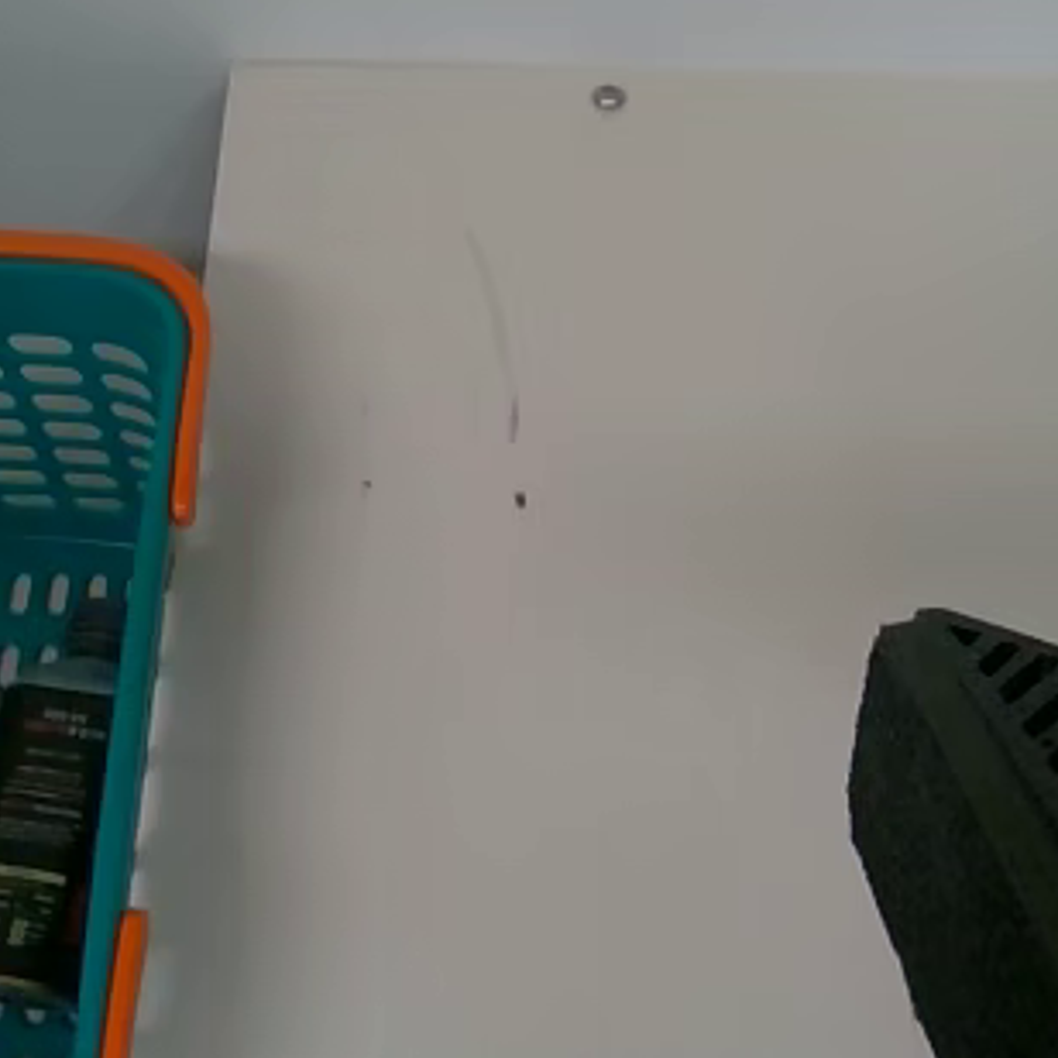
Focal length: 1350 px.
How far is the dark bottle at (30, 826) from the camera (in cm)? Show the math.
True size ≈ 12.9 cm
Opposite edges: (3, 993), (58, 661)
Apparent size = √((58 − 3)² + (993 − 661)²) = 337 px
Depth = focal length × true size / apparent size = 1350 × 12.9 / 337 = 51.7 cm
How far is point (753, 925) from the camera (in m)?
0.43
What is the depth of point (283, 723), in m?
0.46
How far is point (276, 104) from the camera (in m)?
0.59
